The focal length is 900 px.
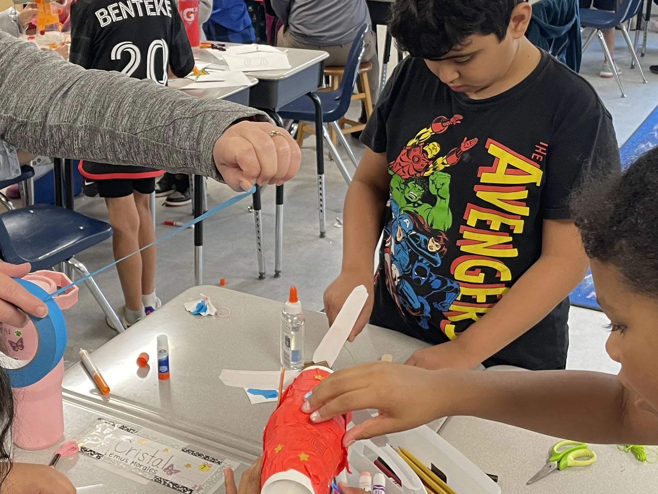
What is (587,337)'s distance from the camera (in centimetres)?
332

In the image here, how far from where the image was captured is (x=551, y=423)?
126 cm

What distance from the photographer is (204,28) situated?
465 cm

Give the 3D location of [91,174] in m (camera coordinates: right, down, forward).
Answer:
(-0.82, -0.25, 3.07)

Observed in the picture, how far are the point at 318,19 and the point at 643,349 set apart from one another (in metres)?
4.14

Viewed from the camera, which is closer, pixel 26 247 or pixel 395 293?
pixel 395 293

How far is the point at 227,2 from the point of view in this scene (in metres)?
4.63

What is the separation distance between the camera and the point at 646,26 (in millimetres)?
7475

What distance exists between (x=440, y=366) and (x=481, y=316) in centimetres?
19

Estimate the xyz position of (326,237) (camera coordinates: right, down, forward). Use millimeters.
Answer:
(-16, -48, 4158)

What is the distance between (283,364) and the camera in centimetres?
157

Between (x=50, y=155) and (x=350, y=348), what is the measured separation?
637 millimetres

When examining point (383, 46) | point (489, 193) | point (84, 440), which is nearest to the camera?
point (84, 440)

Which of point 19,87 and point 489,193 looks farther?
point 489,193

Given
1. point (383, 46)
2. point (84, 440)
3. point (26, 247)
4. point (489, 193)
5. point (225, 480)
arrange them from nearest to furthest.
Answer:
1. point (225, 480)
2. point (84, 440)
3. point (489, 193)
4. point (26, 247)
5. point (383, 46)

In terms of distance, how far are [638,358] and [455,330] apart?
2.72 feet

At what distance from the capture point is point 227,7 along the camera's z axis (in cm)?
464

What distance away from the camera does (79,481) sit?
1.28 m

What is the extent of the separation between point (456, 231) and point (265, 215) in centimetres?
277

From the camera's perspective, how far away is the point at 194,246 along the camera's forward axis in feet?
12.2

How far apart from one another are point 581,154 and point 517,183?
0.12 meters

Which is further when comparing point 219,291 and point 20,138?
point 219,291

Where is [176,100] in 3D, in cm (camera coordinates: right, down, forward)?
(-22, -21, 127)
